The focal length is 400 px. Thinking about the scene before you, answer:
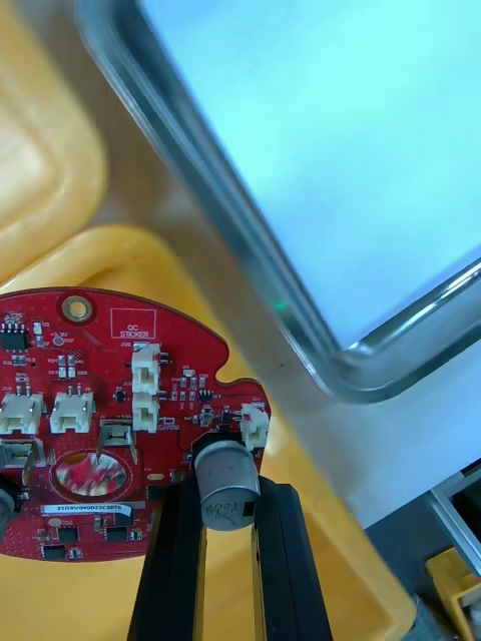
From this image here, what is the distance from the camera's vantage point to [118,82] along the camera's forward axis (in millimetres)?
157

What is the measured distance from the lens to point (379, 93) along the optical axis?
0.197 metres

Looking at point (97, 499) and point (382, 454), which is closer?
point (97, 499)

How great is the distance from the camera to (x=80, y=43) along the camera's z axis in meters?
0.170

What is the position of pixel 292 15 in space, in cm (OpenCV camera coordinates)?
(2.8, -13.6, 17.9)

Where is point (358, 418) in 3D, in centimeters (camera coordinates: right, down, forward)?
(8.6, 7.3, 26.6)

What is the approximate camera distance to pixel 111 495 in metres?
0.117

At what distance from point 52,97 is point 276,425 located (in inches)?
6.03

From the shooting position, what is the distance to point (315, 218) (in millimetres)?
213

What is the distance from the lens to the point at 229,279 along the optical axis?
0.713 ft

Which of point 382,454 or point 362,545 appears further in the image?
point 382,454

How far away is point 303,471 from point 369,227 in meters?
0.134

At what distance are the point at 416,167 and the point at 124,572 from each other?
1.046ft

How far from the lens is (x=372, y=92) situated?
0.197 meters

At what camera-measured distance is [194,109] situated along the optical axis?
184 mm

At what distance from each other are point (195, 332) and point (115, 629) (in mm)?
306

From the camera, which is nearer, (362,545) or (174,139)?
(174,139)

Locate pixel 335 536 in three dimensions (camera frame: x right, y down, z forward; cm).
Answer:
(5.5, 11.8, 20.5)

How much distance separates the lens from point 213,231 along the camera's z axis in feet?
0.680

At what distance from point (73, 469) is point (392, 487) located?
0.856 ft

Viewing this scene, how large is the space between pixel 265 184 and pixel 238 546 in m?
0.249

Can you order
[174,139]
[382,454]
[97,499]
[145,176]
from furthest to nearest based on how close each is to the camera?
[382,454] > [145,176] > [174,139] > [97,499]

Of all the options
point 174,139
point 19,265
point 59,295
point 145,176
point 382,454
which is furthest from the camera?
point 382,454
